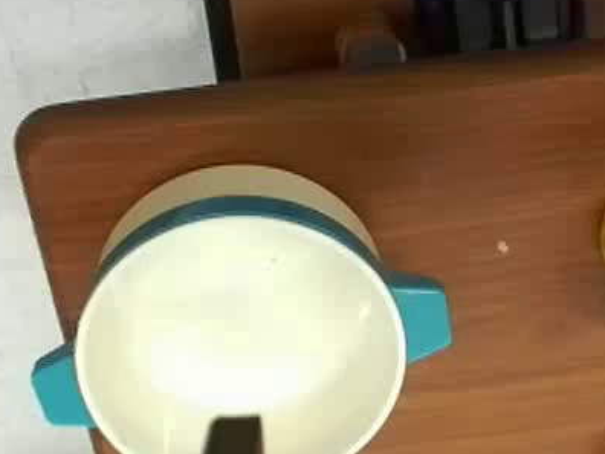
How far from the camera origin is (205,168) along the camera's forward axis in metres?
0.453

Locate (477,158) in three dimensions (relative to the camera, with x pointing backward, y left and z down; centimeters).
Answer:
(-45.5, -7.1, -2.8)

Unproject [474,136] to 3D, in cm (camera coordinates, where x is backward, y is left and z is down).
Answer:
(-45.1, -6.9, -3.6)

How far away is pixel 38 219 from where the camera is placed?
0.461 m

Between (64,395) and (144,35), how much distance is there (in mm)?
785

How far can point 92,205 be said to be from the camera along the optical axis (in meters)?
0.459

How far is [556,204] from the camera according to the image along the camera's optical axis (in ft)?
1.529

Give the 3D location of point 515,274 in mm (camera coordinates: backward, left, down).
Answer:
(-481, -93, 21)

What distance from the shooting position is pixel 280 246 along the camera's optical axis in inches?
18.48

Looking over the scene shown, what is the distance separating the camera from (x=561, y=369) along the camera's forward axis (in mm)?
506

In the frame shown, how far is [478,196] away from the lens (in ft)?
1.520

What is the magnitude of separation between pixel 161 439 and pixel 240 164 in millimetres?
117

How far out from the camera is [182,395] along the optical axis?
19.10 inches

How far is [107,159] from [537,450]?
243 mm

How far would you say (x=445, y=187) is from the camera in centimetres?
46.1
